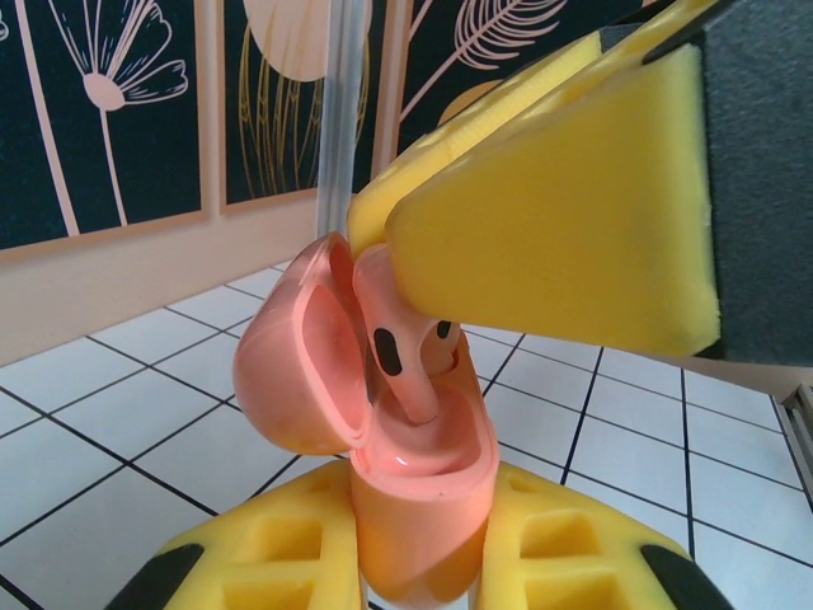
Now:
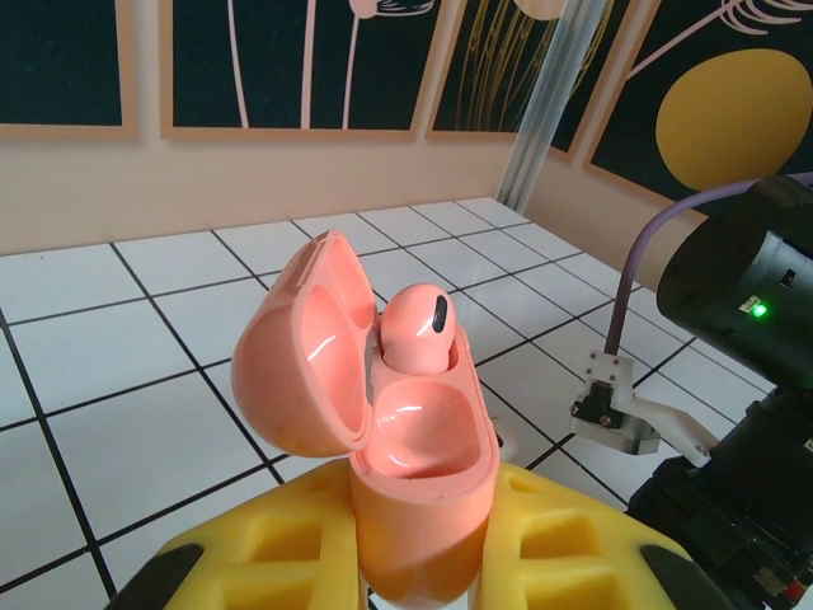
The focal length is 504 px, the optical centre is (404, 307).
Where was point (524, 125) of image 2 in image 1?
[321, 179]
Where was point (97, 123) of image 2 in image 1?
out of view
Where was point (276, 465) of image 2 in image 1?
out of view
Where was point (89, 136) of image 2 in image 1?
out of view
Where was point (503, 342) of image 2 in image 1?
hidden
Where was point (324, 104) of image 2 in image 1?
[91, 206]
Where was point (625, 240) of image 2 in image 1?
hidden
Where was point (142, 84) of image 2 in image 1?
out of view
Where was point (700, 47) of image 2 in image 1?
[451, 85]
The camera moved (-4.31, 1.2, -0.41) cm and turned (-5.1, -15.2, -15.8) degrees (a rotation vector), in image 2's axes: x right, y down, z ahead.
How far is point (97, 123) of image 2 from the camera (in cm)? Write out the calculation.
Match in image 1: out of view, so can't triangulate
Depth ≈ 41.9 cm
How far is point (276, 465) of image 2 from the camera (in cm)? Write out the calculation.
Match in image 1: out of view, so can't triangulate
Depth ≈ 32.1 cm
